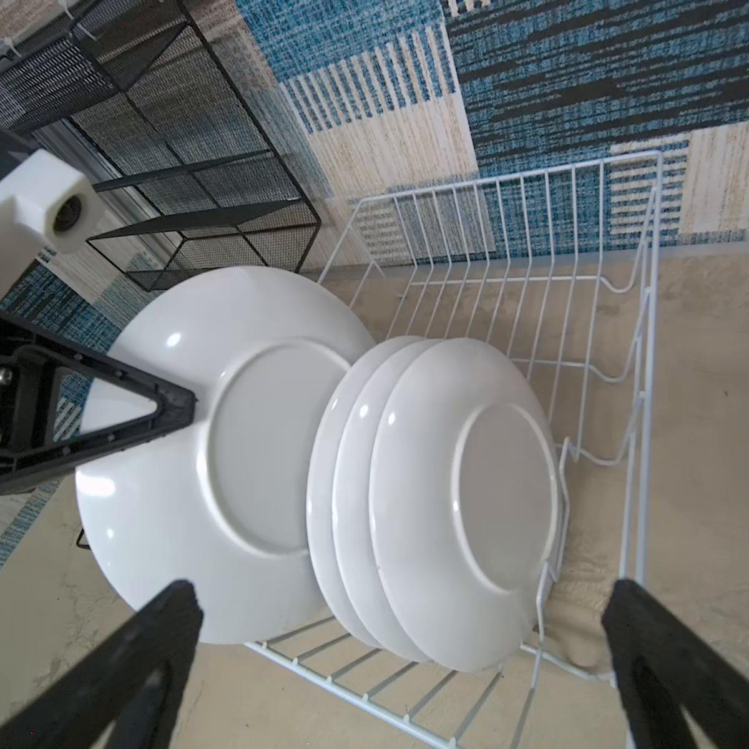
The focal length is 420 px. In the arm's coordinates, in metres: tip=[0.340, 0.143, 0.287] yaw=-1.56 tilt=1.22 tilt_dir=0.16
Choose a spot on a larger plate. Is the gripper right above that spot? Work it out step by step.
Larger plate: at (195, 503)
Where the gripper would land: (545, 714)
Gap right in the picture ≈ -0.120 m
Gap up in the picture ≈ 0.064 m
Picture right, in the arm's axes = (cos(yaw), sin(yaw)) = (cos(-1.56), sin(-1.56)) = (0.011, -1.000)
Picture up, in the arm's axes = (-sin(yaw), cos(yaw)) = (1.000, 0.011)
Move = gap right × picture right + gap up × picture up = -0.120 × (0.011, -1.000) + 0.064 × (1.000, 0.011) = (0.063, 0.121) m
Goal = tip + move = (0.340, 0.143) + (0.063, 0.121) = (0.403, 0.264) m
Distance to move = √(0.063² + 0.121²) = 0.136 m
Lined up (within 0.02 m)? 0.136 ≥ 0.02, so no
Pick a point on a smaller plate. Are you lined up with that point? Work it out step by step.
Smaller plate: at (319, 487)
Where the gripper would land: (545, 714)
Gap right in the picture ≈ -0.084 m
Gap up in the picture ≈ 0.088 m
Picture right, in the arm's axes = (cos(yaw), sin(yaw)) = (cos(-1.56), sin(-1.56)) = (0.011, -1.000)
Picture up, in the arm's axes = (-sin(yaw), cos(yaw)) = (1.000, 0.011)
Move = gap right × picture right + gap up × picture up = -0.084 × (0.011, -1.000) + 0.088 × (1.000, 0.011) = (0.087, 0.085) m
Goal = tip + move = (0.340, 0.143) + (0.087, 0.085) = (0.427, 0.228) m
Distance to move = √(0.087² + 0.085²) = 0.122 m
Lined up (within 0.02 m)? 0.122 ≥ 0.02, so no
